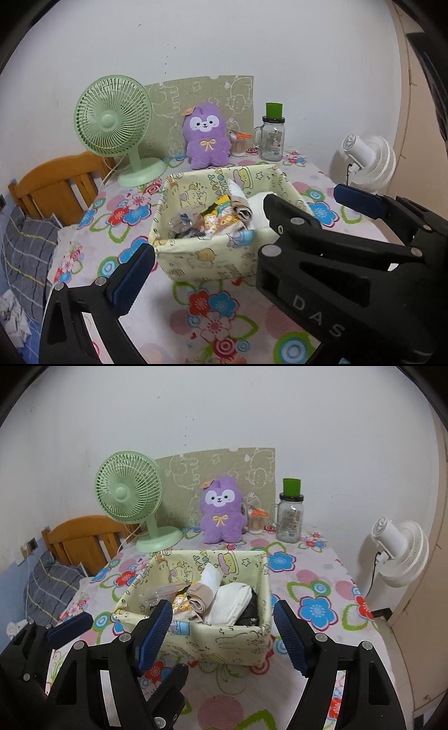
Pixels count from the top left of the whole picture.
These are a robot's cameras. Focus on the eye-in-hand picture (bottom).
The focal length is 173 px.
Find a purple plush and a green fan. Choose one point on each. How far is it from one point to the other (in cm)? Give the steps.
Purple plush: at (221, 511), depth ≈ 49.3 cm
Green fan: at (131, 503), depth ≈ 39.6 cm
Offset in the image plane ≈ 23.8 cm
Depth offset = 49.3 − 39.6 = 9.7 cm
Straight-line distance = √(offset in the image plane² + depth offset²) = √(23.8² + 9.7²) = 25.7 cm
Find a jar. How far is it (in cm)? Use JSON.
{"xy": [289, 519], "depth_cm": 45.4}
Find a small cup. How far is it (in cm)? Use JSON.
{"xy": [256, 522], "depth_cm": 53.6}
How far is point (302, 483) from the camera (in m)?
0.52
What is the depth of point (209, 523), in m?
0.50
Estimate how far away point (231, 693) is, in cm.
17.5
